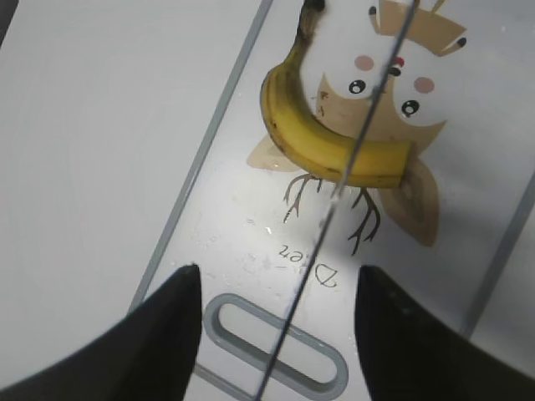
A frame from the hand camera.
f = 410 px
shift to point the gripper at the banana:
right 3 cm, up 0 cm
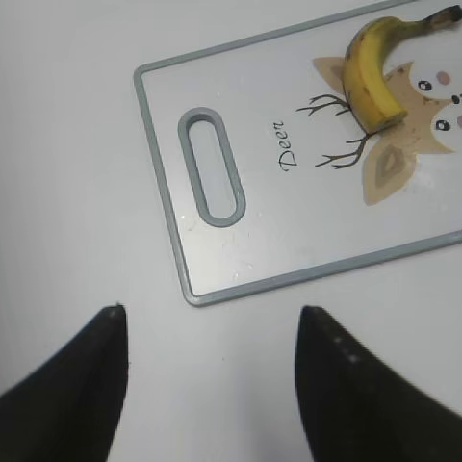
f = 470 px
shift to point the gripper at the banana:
right 13 cm, up 2 cm
